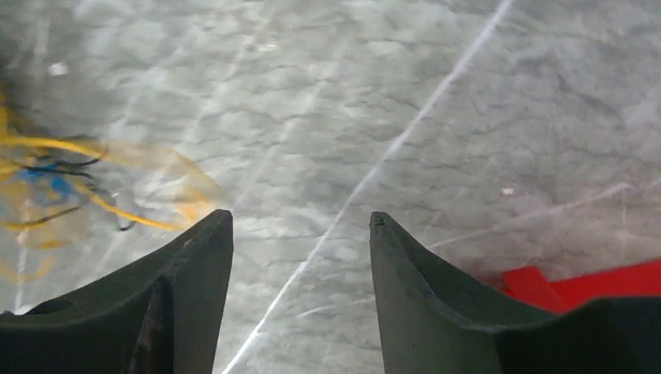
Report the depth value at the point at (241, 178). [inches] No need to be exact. 8 in
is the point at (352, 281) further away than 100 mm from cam Yes
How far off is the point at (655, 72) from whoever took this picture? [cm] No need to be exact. 18 cm
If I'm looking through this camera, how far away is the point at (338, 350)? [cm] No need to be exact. 22 cm
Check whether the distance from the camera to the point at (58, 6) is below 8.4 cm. No
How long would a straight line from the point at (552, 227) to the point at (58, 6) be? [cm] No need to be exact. 23 cm
